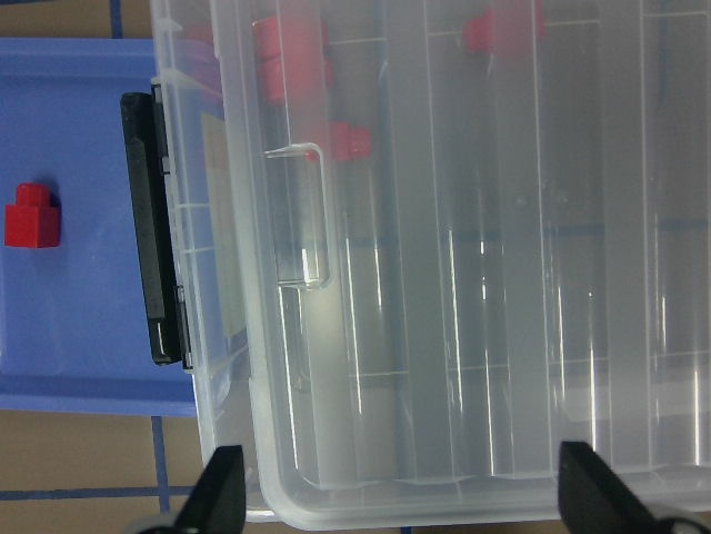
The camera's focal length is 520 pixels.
[request] Which is closer to the camera if you compare pixel (133, 32) and pixel (157, 289)?
A. pixel (133, 32)
B. pixel (157, 289)
[reply] B. pixel (157, 289)
[request] which of pixel (398, 216) and pixel (203, 327) does the camera see from farther away
A. pixel (203, 327)
B. pixel (398, 216)
[reply] B. pixel (398, 216)
[request] dist pixel (4, 95) to pixel (93, 482)?
A. 15.0 in
B. 27.2 in
C. 8.2 in
D. 4.5 in
[reply] A. 15.0 in
